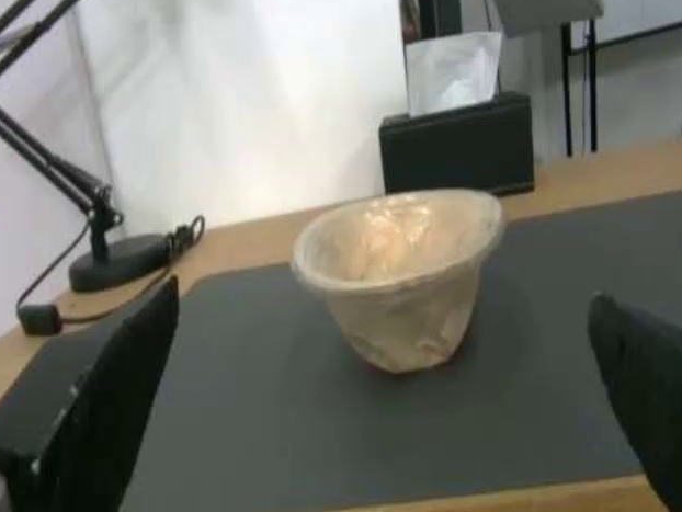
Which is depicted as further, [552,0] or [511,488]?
[552,0]

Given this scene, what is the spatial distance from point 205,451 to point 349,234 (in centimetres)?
18.1

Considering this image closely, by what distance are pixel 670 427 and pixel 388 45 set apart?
807 mm

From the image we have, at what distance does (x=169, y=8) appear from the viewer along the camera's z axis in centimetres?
88.0

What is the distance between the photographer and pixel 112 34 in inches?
35.28

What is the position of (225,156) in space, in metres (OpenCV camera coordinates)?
(-0.195, -0.125, 0.912)

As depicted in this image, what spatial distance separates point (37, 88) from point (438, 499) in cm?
88.9

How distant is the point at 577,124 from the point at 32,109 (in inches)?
101.11

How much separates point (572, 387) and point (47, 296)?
0.910 m

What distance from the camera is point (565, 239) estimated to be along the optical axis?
0.526 m

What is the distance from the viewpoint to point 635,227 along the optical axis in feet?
1.695

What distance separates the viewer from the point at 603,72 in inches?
111.07

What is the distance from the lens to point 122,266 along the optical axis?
73.6cm

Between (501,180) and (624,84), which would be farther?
(624,84)

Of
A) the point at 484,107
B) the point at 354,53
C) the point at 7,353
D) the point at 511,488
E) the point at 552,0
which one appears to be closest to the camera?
the point at 511,488

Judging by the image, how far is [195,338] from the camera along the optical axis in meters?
0.511

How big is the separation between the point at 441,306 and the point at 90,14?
801 millimetres

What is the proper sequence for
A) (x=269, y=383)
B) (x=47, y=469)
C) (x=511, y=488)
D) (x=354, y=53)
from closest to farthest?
(x=47, y=469)
(x=511, y=488)
(x=269, y=383)
(x=354, y=53)

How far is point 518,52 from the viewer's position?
2.844 meters

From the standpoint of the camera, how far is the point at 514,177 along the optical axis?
0.713 m

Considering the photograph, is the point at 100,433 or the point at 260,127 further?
the point at 260,127

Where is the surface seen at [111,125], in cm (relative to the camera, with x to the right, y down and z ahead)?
(-39.2, -16.6, 92.4)

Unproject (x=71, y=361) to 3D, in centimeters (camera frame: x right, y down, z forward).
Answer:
(-4.7, 1.4, 9.1)
